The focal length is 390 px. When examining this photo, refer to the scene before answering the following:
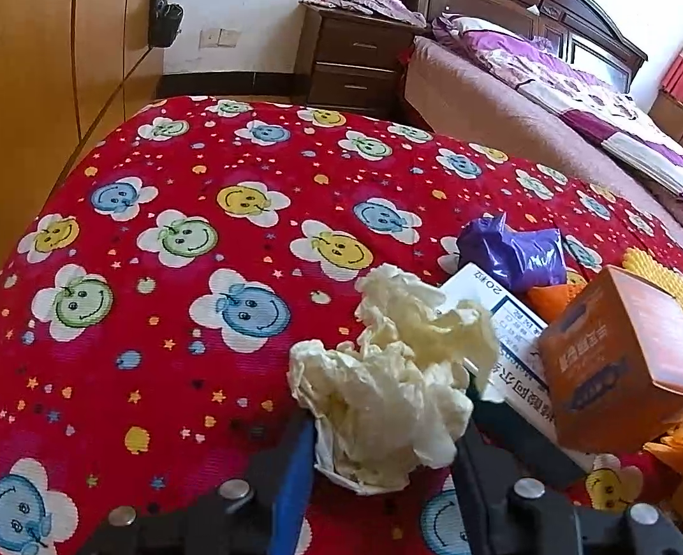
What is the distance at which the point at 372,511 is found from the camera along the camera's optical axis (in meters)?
0.103

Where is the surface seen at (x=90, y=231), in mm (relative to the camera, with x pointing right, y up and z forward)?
(-124, 25, 164)

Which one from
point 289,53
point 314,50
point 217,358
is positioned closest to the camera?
point 217,358

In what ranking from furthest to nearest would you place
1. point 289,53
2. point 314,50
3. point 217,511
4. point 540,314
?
point 289,53 > point 314,50 > point 540,314 > point 217,511

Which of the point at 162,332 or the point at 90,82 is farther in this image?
the point at 90,82

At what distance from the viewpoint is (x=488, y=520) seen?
6.1cm

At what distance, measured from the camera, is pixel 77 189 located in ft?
0.607

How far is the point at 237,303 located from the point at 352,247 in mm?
65

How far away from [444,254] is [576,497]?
13.4 centimetres

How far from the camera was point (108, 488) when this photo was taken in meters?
0.091

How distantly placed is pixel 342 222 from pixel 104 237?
121 mm

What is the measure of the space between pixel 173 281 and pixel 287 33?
183.8 cm

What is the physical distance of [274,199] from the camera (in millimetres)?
207

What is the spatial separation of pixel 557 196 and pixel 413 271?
0.648 feet

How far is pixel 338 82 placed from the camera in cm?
150.6

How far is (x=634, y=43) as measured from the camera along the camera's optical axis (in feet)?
6.124

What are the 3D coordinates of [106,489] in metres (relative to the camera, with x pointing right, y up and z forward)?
(-0.074, -0.061, 0.090)

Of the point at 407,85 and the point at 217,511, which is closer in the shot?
the point at 217,511

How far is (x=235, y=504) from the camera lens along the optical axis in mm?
66

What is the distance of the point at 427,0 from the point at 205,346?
6.285 ft

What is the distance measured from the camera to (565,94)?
123.6 centimetres

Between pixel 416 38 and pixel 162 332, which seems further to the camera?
pixel 416 38

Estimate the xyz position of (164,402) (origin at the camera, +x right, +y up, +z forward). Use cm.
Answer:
(-6.0, -4.0, 11.6)
